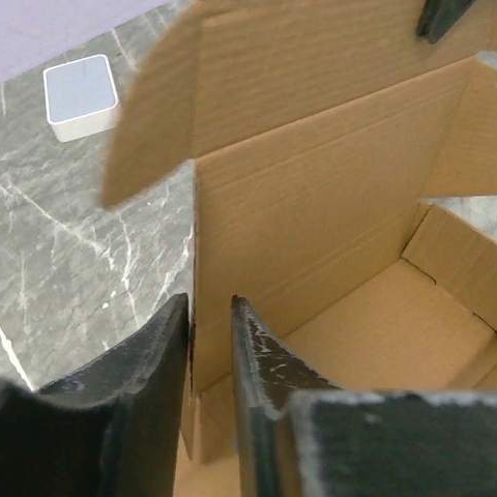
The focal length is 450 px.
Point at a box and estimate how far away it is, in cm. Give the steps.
Location: (82, 103)
Edge pixels: (46, 107), (115, 89)
Apparent size = √((115 - 46)² + (107 - 89)²) = 71 px
Physical size ≈ 7.0 cm
Distance = focal length × physical size / apparent size = 450 × 7.0 / 71 = 44.4 cm
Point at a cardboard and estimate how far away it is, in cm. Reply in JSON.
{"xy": [338, 119], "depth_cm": 16.2}
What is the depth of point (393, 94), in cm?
17.7
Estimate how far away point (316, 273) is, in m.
0.239
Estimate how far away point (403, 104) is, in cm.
18.6
